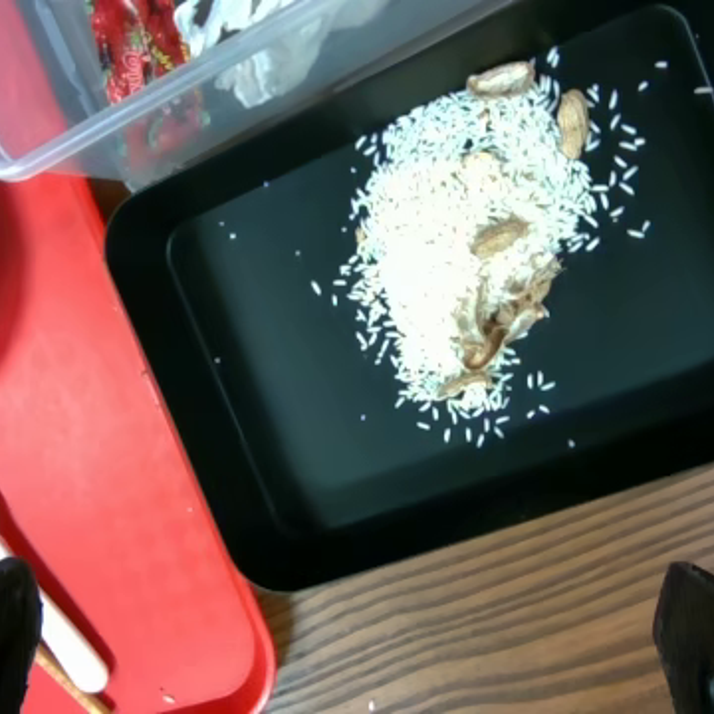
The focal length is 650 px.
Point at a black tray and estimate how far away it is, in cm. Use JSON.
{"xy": [713, 348], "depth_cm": 27.1}
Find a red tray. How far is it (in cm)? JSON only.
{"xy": [50, 407], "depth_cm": 33.5}
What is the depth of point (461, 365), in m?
0.29
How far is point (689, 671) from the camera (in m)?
0.09
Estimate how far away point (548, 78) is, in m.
0.27
